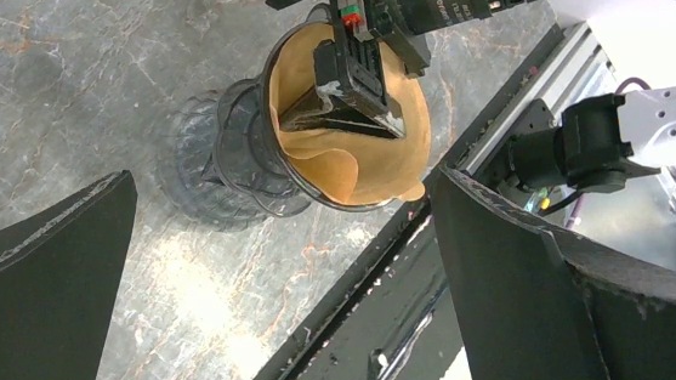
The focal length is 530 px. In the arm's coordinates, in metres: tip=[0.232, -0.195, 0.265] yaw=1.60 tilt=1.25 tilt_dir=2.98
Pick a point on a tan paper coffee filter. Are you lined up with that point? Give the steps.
Tan paper coffee filter: at (364, 169)
Where the gripper would land if lowered straight down: (104, 244)
Gap right in the image ≈ 0.110 m
Gap up in the image ≈ 0.035 m
Image right, in the arm's axes = (cos(yaw), sin(yaw)) = (cos(1.60), sin(1.60)) = (-0.029, 1.000)
Image up, in the arm's axes = (-sin(yaw), cos(yaw)) = (-1.000, -0.029)
Move = gap right × image right + gap up × image up = 0.110 × (-0.029, 1.000) + 0.035 × (-1.000, -0.029) = (-0.038, 0.109) m
New position = tip + move = (0.232, -0.195) + (-0.038, 0.109) = (0.194, -0.086) m
Length of the move = √((-0.038)² + 0.109²) = 0.115 m
Lined up (within 0.02 m)? 0.115 ≥ 0.02, so no
